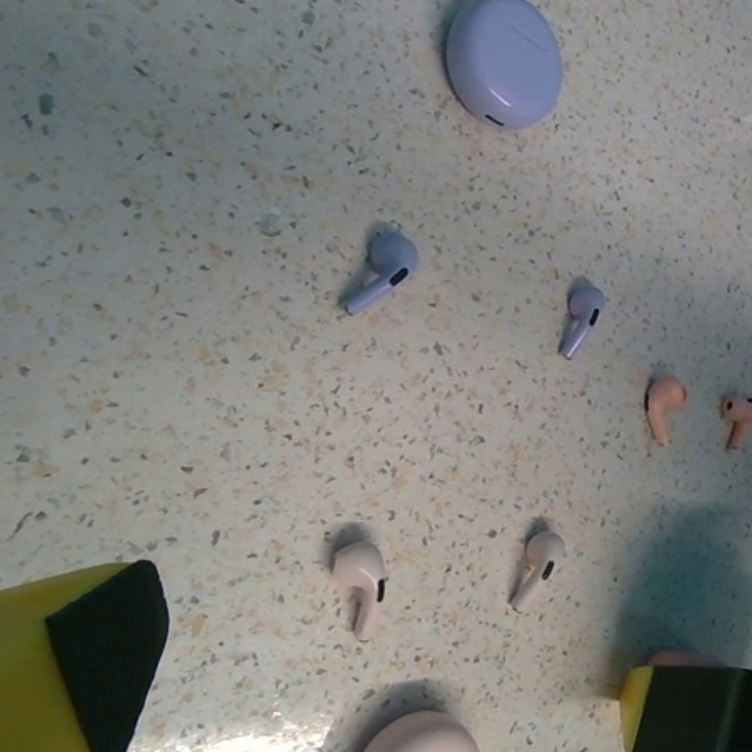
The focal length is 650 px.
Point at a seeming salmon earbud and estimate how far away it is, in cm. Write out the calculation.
Pixel: (667, 396)
Edges: (652, 430), (674, 378)
Size in the image = √((674 - 652)² + (430 - 378)²) = 56 px
Actual size ≈ 2.6 cm
Depth = focal length × actual size / size in the image = 650 × 2.6 / 56 = 30.2 cm
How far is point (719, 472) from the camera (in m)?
0.34
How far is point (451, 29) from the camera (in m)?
0.23
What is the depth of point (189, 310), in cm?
18.6
